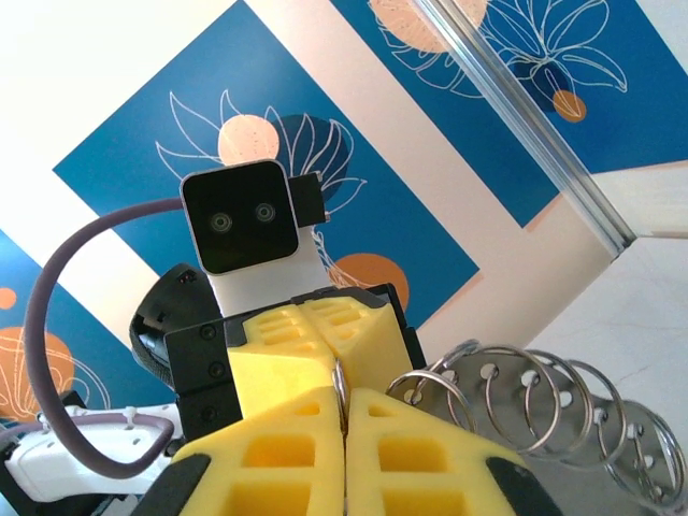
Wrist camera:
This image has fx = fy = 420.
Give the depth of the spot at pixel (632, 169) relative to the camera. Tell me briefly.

Its depth is about 0.647 m.

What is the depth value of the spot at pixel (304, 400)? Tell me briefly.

Depth: 0.083 m.

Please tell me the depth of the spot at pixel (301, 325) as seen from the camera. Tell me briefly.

The camera is 0.128 m from the spot at pixel (301, 325).

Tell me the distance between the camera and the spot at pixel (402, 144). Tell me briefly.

The camera is 0.732 m from the spot at pixel (402, 144).

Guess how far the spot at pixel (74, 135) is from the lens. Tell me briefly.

0.669 m.

